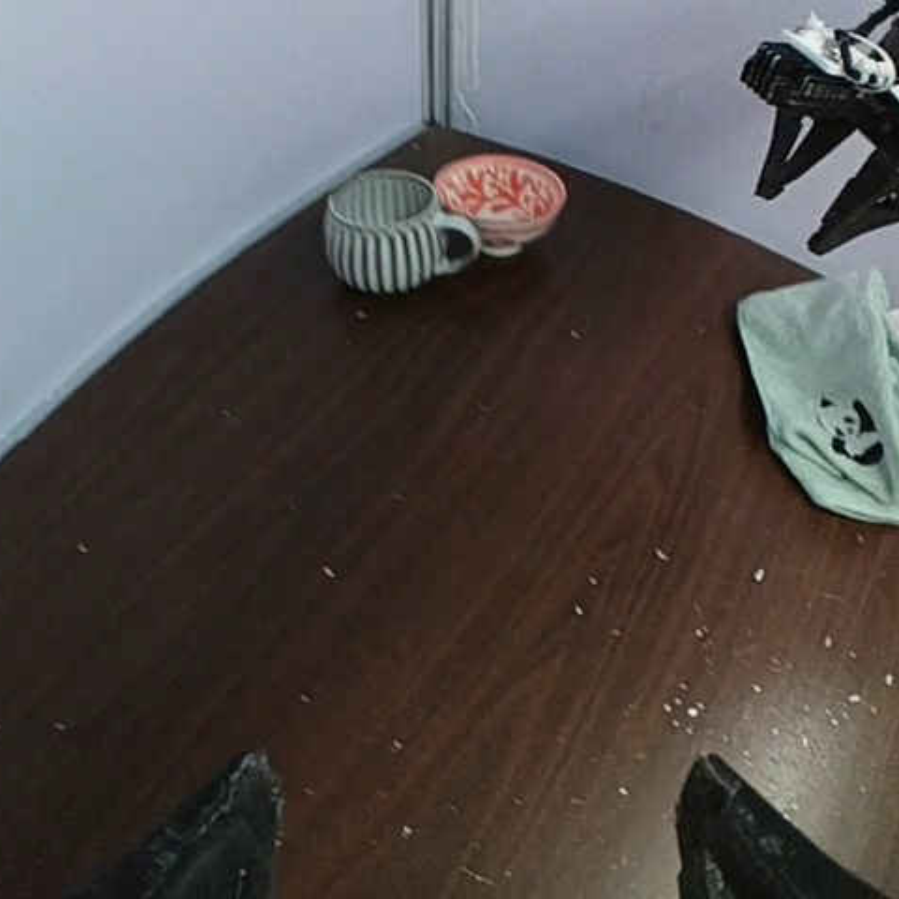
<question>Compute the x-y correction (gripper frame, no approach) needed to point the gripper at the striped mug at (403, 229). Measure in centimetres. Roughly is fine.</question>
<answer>You'd move 5 centimetres to the left and 7 centimetres up.</answer>
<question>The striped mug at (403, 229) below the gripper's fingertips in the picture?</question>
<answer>No.</answer>
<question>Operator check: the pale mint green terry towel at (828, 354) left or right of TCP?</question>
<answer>That's right.</answer>
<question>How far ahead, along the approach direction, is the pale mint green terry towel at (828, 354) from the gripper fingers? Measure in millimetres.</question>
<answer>Approx. 349 millimetres.</answer>
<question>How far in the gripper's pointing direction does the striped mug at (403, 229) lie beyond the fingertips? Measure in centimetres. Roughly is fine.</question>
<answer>42 centimetres more.</answer>
